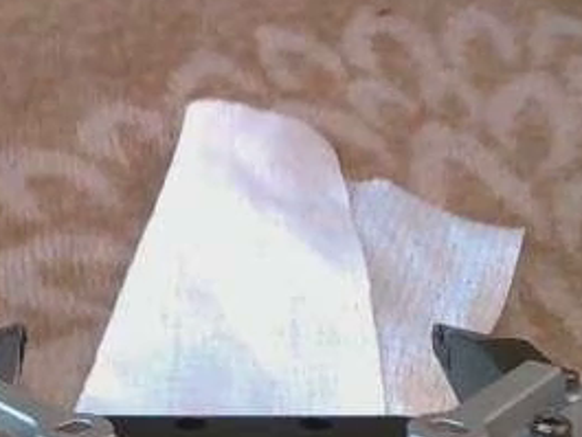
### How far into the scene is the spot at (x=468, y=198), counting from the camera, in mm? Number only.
326

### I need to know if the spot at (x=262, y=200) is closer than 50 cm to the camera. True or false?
True

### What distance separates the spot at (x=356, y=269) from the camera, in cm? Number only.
28.1

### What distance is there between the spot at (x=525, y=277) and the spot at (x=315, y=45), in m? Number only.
0.150

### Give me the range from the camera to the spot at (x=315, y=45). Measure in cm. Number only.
39.1

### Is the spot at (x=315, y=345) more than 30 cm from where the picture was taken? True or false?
False

